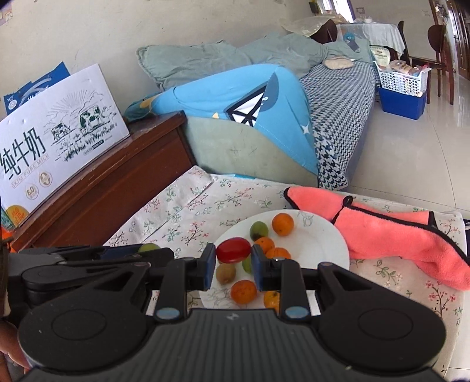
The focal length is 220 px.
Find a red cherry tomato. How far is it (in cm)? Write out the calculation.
Position in the image: (234, 249)
Opposite edges: (233, 237), (233, 263)
Size in the image = 263 - 237 = 26 px
Actual size: about 1.7 cm
Depth = focal length * actual size / size in the image = 220 * 1.7 / 26 = 14.4 cm
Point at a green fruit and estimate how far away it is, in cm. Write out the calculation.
Position in the image: (258, 230)
Opposite edges: (249, 233), (267, 226)
Size in the image = sqrt((267 - 249)^2 + (233 - 226)^2) = 19 px
Actual size: about 2.8 cm
Depth = focal length * actual size / size in the image = 220 * 2.8 / 19 = 32.4 cm
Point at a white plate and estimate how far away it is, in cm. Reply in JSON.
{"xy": [315, 240], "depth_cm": 28.3}
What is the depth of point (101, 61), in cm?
60.5
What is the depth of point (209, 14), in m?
0.905
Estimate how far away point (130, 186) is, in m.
0.440
